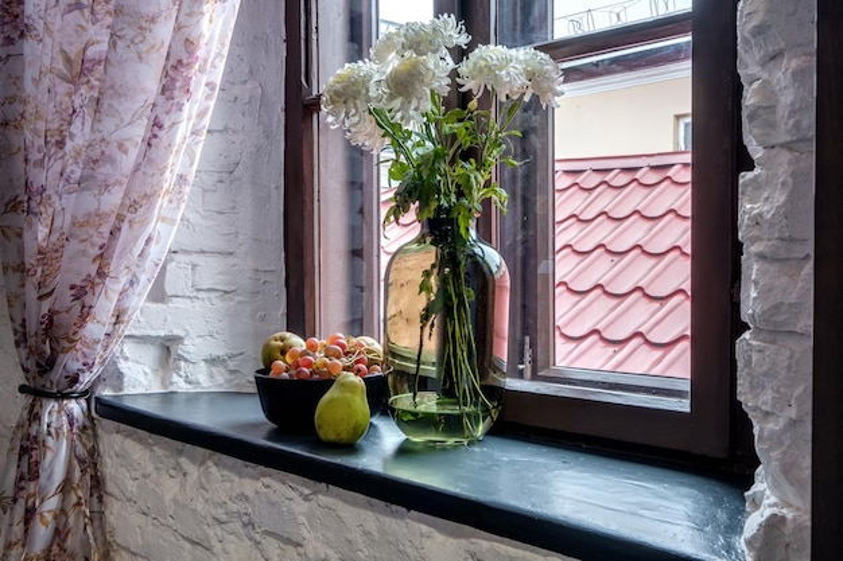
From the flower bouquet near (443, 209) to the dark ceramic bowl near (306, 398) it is 0.35 m.
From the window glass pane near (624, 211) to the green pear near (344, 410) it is 0.48 m.
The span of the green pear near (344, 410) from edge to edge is 0.07 m.
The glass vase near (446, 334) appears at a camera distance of 1.66 m.
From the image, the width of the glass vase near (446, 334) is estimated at 0.16 m.
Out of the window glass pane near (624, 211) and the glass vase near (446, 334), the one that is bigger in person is the window glass pane.
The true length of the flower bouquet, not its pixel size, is 0.56 m.
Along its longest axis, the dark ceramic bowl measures 0.18 m.
